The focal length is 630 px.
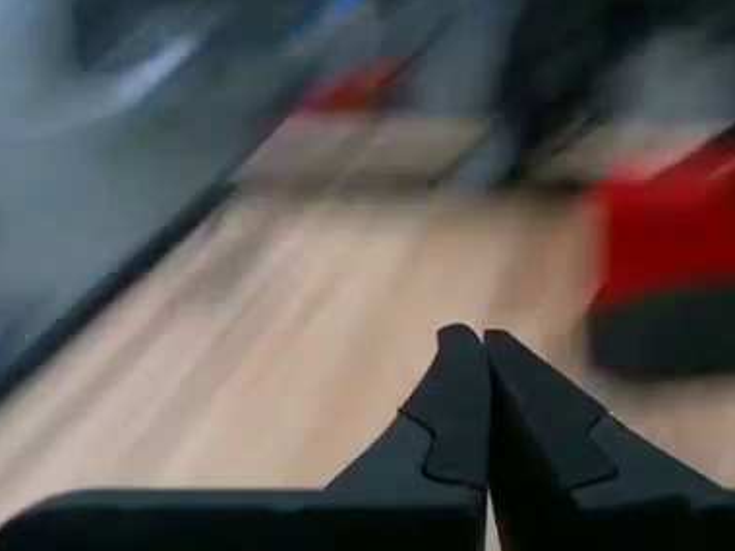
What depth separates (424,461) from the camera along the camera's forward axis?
0.062 metres

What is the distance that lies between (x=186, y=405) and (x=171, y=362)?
5.6 cm

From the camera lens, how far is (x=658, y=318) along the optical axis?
14.9 cm

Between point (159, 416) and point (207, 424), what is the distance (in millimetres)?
42

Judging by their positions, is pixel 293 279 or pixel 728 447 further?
pixel 293 279

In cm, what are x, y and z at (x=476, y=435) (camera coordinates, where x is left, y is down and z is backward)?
(-1.2, 1.8, -6.8)

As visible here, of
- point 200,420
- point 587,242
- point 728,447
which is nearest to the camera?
point 728,447

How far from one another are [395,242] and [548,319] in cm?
18.3

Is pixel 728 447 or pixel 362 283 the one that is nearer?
pixel 728 447

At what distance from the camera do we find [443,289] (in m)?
0.528

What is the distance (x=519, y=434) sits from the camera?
77mm

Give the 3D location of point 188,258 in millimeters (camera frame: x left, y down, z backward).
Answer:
(178, -18, -652)

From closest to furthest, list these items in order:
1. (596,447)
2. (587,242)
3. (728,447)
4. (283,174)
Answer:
(596,447)
(728,447)
(587,242)
(283,174)

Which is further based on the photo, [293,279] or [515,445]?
[293,279]

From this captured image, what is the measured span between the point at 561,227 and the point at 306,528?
56.5 centimetres

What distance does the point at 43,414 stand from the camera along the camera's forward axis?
0.508 m

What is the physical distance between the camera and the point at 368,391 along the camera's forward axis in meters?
0.455

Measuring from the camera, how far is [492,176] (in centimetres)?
66.1

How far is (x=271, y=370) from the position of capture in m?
0.493

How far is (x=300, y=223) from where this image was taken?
663 mm

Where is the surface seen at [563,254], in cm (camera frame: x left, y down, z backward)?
(-17.2, -1.8, -53.3)

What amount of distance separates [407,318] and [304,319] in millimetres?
88
